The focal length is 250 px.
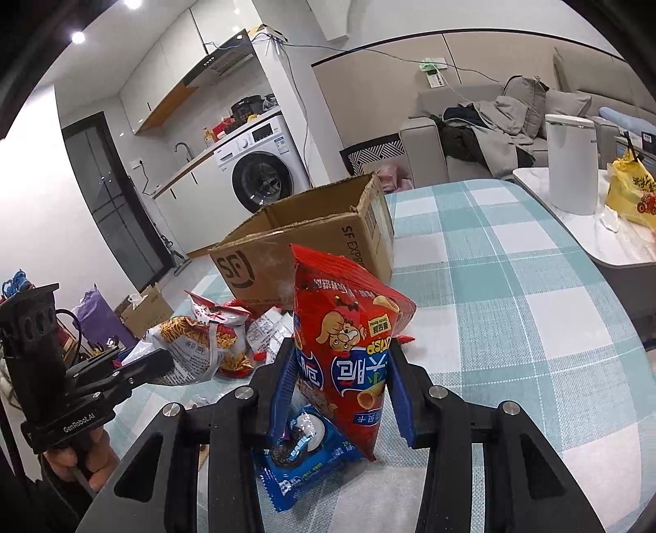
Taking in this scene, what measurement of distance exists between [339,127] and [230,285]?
8.467ft

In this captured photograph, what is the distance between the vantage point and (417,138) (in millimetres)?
1174

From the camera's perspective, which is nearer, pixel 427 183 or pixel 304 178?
pixel 427 183

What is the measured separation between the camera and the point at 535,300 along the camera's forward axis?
0.203 m

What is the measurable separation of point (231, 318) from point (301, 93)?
77.61 inches

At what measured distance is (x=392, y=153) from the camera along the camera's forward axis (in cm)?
220.1

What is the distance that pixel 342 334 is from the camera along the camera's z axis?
0.098 meters

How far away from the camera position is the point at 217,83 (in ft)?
6.382

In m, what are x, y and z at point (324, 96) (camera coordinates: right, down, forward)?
(-0.157, -1.964, 2.106)

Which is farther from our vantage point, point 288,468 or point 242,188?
point 242,188

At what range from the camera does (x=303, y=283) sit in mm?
97

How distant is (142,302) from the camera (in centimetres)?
132.3

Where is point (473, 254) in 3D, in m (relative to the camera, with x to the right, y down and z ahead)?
(0.177, -0.038, 0.298)

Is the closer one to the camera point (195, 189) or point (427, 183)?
point (427, 183)

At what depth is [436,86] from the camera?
1.744 m

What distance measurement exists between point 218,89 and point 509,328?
10.814 feet

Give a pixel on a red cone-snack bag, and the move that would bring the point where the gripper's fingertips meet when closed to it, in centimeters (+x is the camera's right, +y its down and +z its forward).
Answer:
(349, 340), offset (0.3, -1.4, -3.1)

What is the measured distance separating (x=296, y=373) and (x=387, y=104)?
268.6cm
